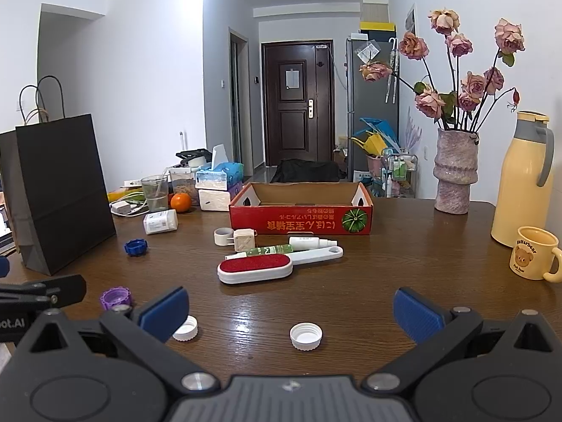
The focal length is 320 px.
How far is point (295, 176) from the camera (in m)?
2.223
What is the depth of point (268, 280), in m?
0.541
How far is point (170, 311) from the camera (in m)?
0.109
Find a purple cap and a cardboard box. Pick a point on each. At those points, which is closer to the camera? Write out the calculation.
Purple cap: at (116, 296), depth ≈ 46.4 cm
Cardboard box: at (316, 208), depth ≈ 69.6 cm
Depths: 46.4 < 69.6
Closer to the camera: purple cap
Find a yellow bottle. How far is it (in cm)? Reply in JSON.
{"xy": [524, 191], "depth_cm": 55.3}
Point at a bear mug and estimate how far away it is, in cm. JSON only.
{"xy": [534, 250], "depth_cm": 45.5}
